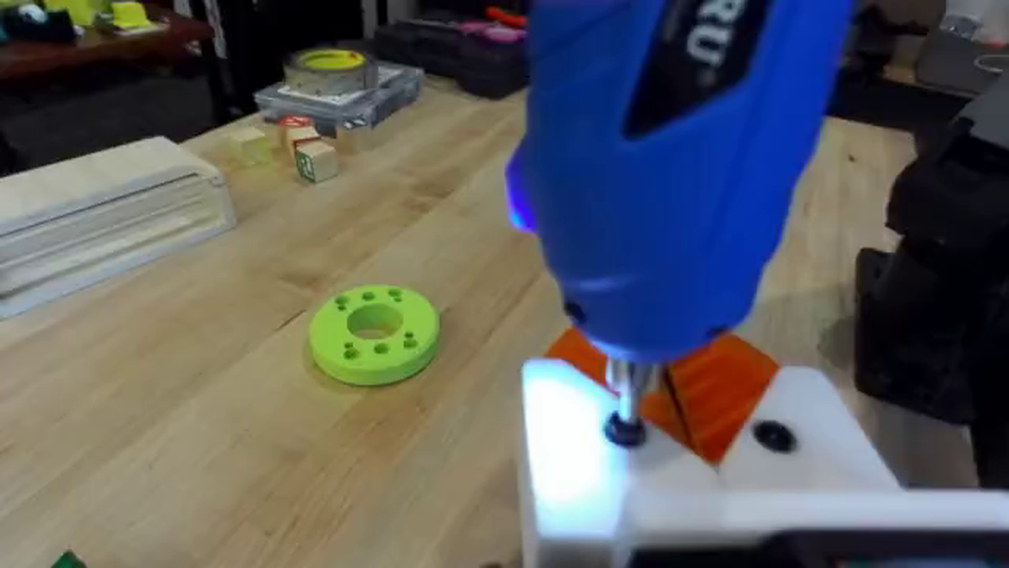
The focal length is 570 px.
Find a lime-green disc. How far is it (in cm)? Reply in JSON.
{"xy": [372, 330], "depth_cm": 41.4}
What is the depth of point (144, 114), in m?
2.76
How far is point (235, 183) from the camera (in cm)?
57.8
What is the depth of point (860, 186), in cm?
65.6
